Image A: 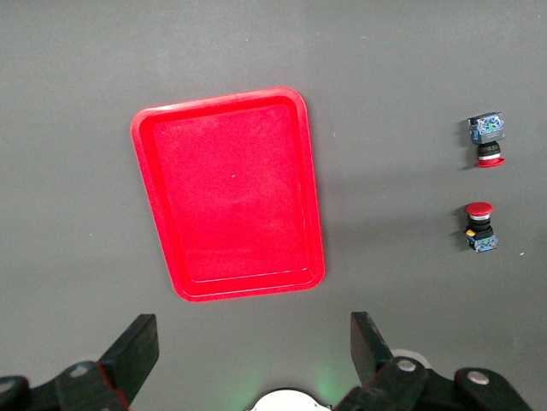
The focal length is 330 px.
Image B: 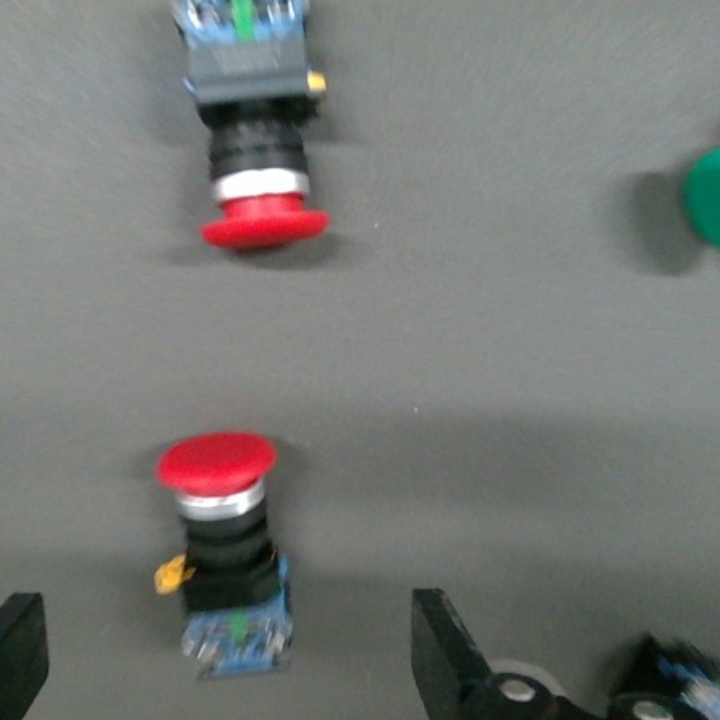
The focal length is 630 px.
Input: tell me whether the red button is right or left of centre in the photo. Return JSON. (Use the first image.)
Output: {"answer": "right"}
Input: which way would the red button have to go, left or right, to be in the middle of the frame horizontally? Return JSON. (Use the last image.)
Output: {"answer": "right"}
